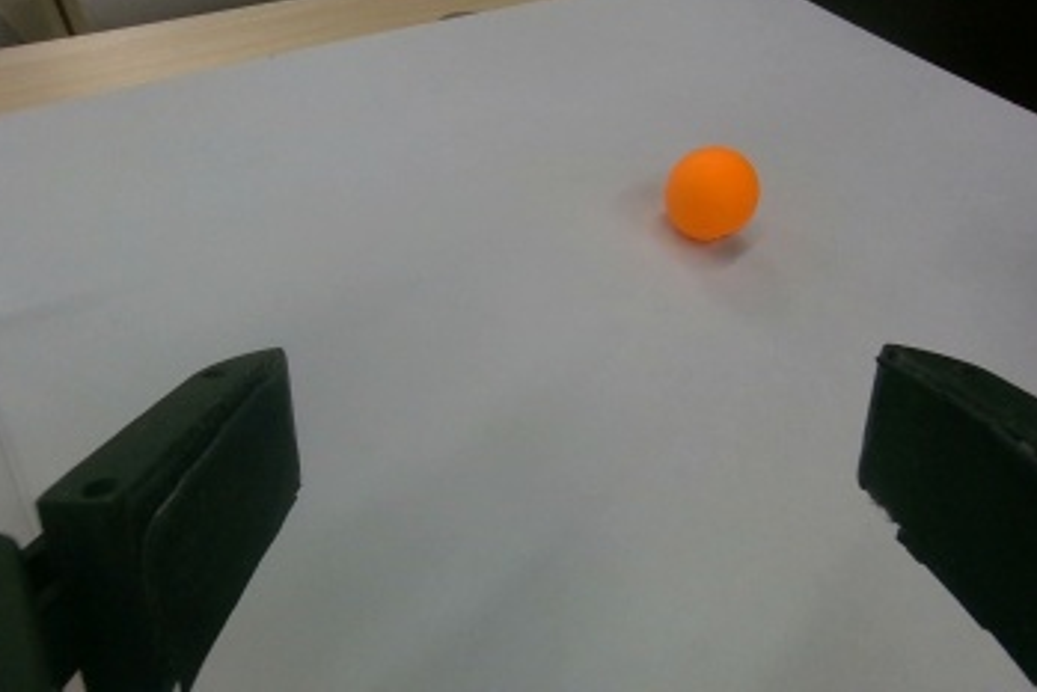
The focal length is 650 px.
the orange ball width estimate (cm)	3.9
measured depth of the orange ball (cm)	26.6
